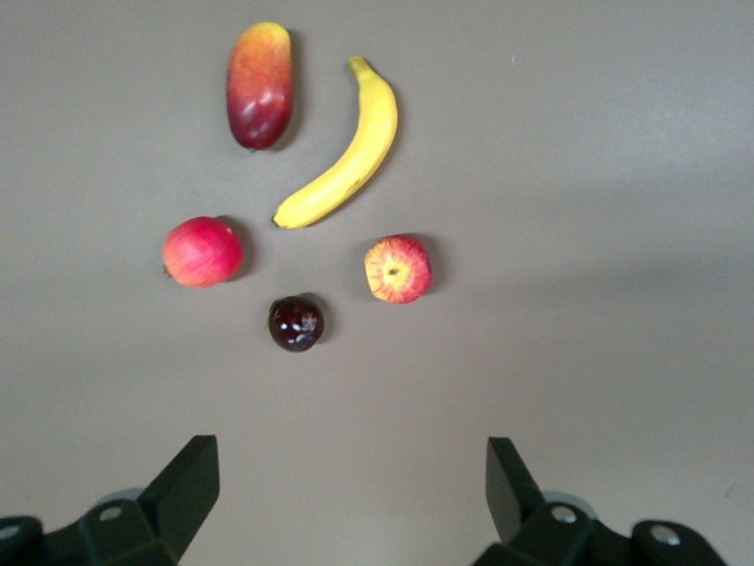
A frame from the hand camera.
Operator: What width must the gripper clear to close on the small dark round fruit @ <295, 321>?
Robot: ~5.9cm
